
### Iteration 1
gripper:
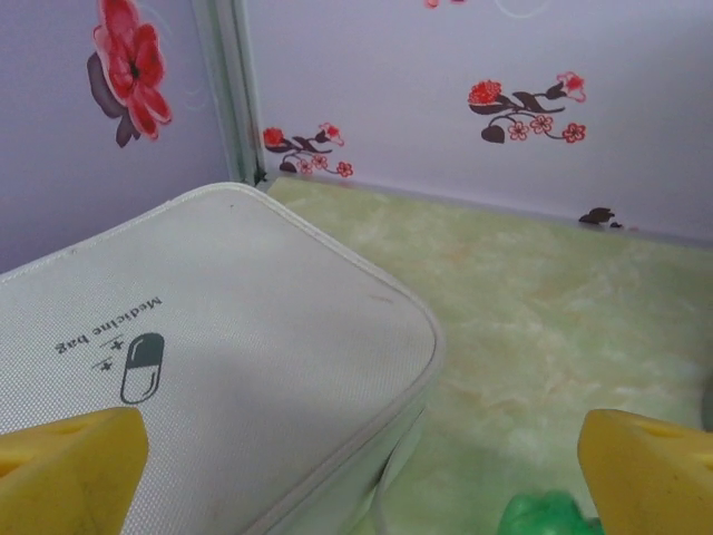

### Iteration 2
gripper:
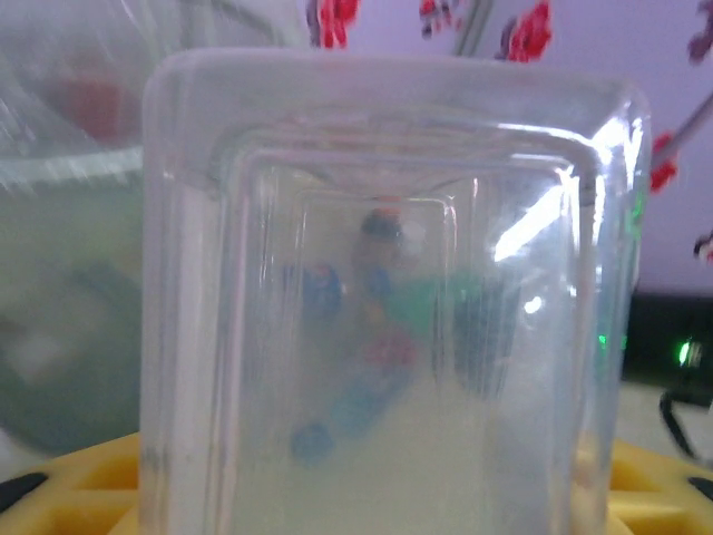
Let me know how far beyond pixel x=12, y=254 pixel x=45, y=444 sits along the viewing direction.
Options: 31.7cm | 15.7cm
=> 15.7cm
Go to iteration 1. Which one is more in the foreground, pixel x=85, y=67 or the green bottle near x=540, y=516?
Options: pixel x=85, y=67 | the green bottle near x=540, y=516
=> the green bottle near x=540, y=516
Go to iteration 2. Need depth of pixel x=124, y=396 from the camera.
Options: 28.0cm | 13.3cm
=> 28.0cm
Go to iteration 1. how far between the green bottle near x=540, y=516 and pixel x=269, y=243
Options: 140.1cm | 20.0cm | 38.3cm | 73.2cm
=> 20.0cm
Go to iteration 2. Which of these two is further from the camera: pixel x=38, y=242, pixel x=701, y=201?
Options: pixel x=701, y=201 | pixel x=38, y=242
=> pixel x=701, y=201
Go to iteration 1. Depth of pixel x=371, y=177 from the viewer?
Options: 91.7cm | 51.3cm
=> 51.3cm
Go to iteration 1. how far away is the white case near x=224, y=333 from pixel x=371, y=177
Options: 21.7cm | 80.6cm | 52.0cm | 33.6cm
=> 33.6cm
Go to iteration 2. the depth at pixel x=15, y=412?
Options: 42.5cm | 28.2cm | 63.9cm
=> 28.2cm
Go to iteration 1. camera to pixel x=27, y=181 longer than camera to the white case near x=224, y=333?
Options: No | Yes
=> Yes
